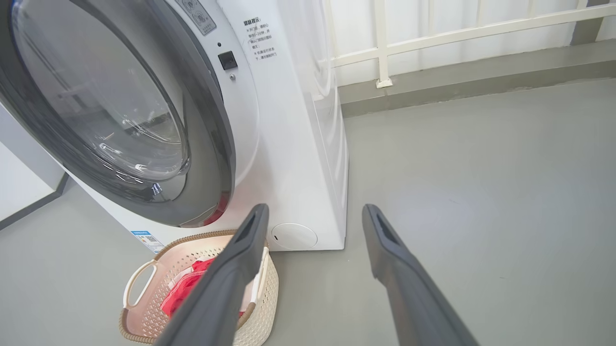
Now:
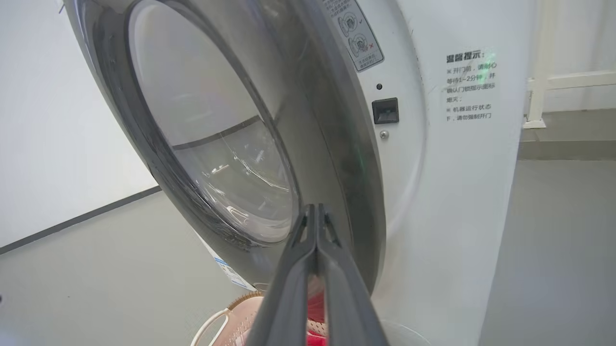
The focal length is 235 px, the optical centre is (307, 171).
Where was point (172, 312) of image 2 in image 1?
[99, 299]
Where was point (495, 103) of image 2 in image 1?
[275, 46]
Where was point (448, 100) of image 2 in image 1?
[253, 47]
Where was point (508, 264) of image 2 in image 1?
[369, 179]
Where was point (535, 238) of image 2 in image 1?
[386, 160]
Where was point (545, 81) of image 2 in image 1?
[386, 49]
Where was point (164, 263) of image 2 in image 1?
[79, 264]
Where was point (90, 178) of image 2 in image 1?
out of view
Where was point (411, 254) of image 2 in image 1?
[271, 157]
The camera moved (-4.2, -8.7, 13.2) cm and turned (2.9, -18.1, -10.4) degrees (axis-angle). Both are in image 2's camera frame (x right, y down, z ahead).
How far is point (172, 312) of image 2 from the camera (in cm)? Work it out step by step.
In image 1: (99, 299)
Lens distortion: too large to triangulate
Depth by eye ≈ 62.4 cm
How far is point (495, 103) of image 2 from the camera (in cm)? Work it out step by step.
In image 1: (275, 46)
Lens distortion: small
Corrected for the turn = (275, 46) rotated by (-2.9, 18.1, 10.4) degrees = (372, 61)
Parallax in x = 372 - 495 = -123 px
Pixels from centre = 372 - 307 = 65 px
Depth = (focal length * move right - pixels from centre * move ahead) / parallax = (235 * (-4.2) - 65 * 13.2) / (-123) = (-987 - 858) / (-123) = -1845 / (-123) = 15.0 cm
